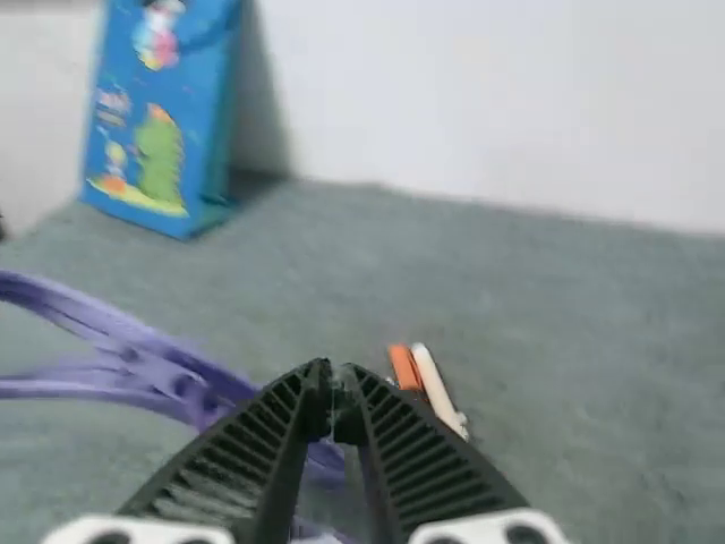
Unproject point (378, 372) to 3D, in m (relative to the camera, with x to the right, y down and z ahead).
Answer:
(0.004, 0.071, 0.364)

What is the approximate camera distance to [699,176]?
0.409 m

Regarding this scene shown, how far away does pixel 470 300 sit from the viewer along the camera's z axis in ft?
1.333

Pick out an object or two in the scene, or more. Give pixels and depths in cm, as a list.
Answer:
- blue printed box [160, 113]: 54.5 cm

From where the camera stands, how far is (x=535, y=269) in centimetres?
42.5

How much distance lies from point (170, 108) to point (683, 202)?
0.497m

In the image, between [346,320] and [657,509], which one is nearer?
[657,509]

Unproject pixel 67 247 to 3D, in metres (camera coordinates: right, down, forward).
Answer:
(-0.338, -0.027, 0.566)

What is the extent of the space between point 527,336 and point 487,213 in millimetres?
166

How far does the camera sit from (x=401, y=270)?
44.9 centimetres

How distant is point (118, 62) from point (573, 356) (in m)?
0.552

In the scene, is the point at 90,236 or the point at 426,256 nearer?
the point at 426,256

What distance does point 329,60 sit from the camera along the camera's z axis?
0.504 meters

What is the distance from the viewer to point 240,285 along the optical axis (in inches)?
18.39

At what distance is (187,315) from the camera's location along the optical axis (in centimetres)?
44.4

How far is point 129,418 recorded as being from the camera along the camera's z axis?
0.366 metres

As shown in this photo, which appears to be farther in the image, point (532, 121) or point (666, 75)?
point (532, 121)
